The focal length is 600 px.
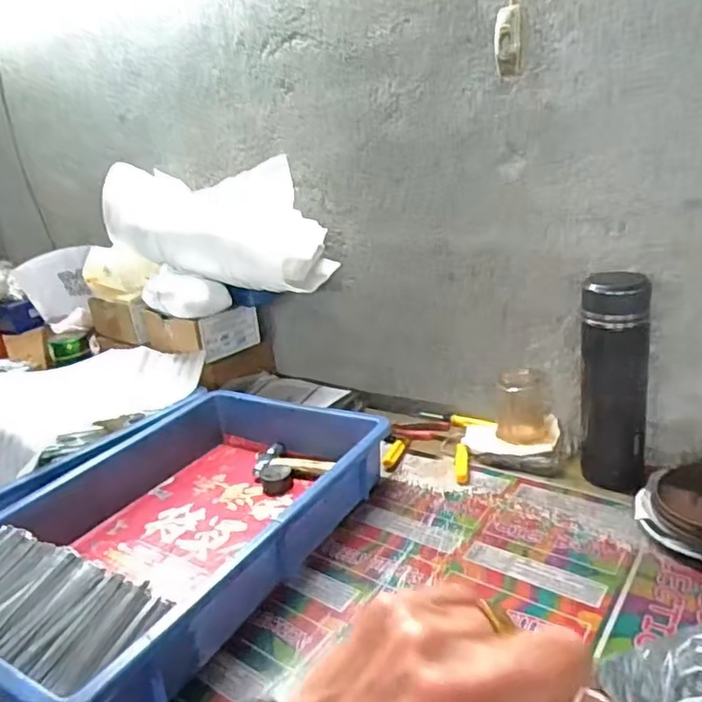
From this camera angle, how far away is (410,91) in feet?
2.300

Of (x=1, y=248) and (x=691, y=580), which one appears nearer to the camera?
(x=691, y=580)

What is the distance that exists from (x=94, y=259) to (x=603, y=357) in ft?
2.647

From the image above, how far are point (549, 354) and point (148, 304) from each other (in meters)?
0.593

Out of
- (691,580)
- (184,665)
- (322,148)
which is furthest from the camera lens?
(322,148)

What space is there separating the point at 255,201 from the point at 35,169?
1.967 ft

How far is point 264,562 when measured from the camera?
52.0 centimetres

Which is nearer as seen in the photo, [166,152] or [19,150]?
[166,152]

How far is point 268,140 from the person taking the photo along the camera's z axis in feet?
2.781

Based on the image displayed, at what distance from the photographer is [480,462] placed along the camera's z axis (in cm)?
71.8

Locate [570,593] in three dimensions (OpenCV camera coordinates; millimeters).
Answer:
(189, 209, 513)

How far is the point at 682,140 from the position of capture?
0.563 m

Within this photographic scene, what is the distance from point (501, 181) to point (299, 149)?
29.4cm

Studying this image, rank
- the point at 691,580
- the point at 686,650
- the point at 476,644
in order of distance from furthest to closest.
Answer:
the point at 691,580 > the point at 686,650 > the point at 476,644

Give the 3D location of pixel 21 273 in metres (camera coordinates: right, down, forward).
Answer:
(-0.586, -0.139, 1.059)

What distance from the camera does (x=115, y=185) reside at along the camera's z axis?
0.957 metres

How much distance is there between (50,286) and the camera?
3.659 ft

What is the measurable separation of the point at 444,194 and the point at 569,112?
0.546 feet

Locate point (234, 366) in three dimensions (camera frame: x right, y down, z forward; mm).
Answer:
(-182, 24, 933)

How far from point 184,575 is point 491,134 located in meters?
0.564

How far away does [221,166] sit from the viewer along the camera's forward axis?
908 mm

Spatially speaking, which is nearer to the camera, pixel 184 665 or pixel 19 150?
pixel 184 665

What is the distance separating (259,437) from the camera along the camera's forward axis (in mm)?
831
